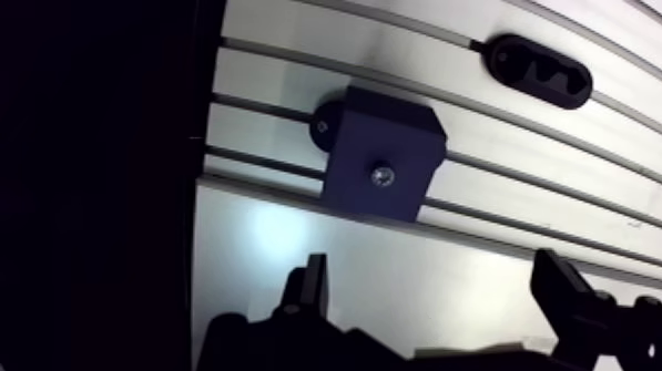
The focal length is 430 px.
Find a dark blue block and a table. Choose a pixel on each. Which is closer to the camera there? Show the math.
Dark blue block: pixel (383, 155), depth ≈ 29.7 cm
Table: pixel (621, 210), depth ≈ 40.6 cm
Comparison: 29.7 < 40.6
Answer: dark blue block
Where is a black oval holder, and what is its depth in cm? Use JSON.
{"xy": [541, 69], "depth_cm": 30.4}
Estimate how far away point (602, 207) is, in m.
0.401
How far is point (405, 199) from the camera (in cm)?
31.5
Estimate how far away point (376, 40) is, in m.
0.320
